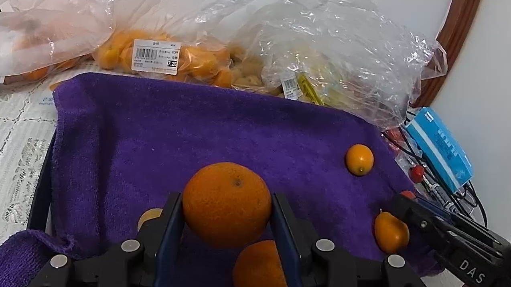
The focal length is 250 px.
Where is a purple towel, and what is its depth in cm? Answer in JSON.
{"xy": [131, 138], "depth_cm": 19.1}
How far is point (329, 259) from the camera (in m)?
0.068
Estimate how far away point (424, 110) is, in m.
0.323
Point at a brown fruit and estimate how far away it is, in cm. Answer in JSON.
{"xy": [225, 198], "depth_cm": 10.0}
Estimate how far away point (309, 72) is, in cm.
26.7
